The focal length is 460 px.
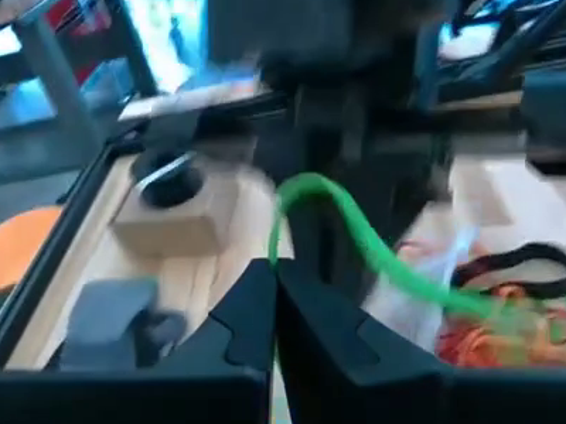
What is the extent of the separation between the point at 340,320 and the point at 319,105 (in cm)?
10.7

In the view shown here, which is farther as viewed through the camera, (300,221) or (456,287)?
(456,287)

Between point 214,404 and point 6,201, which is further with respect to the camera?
point 6,201

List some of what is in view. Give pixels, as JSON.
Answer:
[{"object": "green rubber band", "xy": [357, 232]}]

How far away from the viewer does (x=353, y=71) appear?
0.162 m

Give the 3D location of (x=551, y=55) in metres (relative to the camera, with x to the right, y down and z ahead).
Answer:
(0.317, -0.186, 0.574)

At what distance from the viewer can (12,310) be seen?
0.417 metres

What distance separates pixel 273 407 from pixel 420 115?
0.778 feet

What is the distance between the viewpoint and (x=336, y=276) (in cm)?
16.9

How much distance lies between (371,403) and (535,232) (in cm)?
39.6

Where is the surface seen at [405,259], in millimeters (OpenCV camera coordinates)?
(101, 39, 397)

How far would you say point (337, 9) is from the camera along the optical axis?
112 mm

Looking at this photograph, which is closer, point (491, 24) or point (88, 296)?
point (88, 296)

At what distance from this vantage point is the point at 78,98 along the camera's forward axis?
46.29 inches

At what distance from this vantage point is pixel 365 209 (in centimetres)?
16.4

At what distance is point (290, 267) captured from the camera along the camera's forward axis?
9.8 cm

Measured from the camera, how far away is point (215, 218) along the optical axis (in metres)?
0.438

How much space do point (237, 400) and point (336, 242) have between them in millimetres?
137
